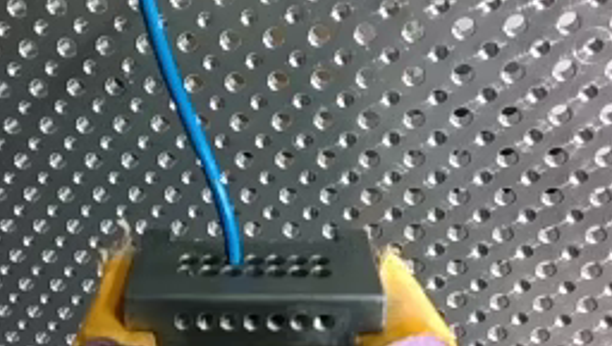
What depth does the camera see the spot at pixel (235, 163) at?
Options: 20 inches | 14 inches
14 inches
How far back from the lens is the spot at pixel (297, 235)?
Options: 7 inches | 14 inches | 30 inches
14 inches
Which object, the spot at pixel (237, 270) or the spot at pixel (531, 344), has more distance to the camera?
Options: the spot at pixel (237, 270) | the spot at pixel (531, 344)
the spot at pixel (531, 344)
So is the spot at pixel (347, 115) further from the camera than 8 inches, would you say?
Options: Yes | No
Yes
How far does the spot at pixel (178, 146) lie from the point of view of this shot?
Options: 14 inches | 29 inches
14 inches
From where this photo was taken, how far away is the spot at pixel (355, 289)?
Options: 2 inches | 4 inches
4 inches
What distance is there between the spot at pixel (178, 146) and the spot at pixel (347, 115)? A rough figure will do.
3 inches.
